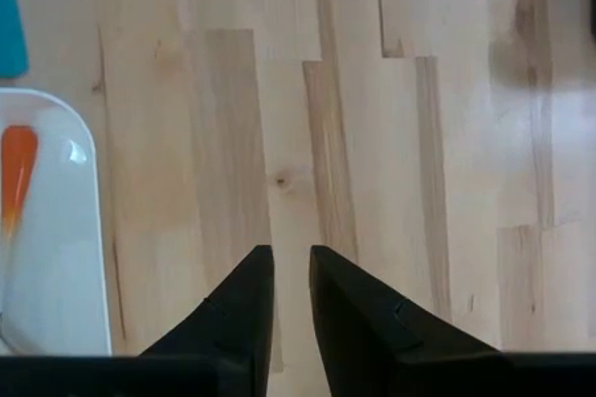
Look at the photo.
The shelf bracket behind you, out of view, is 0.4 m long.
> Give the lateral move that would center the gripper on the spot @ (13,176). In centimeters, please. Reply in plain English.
The side offset from the fingertips to the spot @ (13,176) works out to 14.0 cm to the left.
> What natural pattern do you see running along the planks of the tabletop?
Grain
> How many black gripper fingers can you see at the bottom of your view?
You can see two black gripper fingers.
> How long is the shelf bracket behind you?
0.4 m
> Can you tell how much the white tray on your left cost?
No, I can't tell its price.
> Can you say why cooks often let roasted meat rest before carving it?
Resting helps the meat keep more of its juices when it is cut.
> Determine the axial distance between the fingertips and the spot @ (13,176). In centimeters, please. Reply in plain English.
Along where the gripper points, the separation between its tips and the spot @ (13,176) is 11.9 cm.
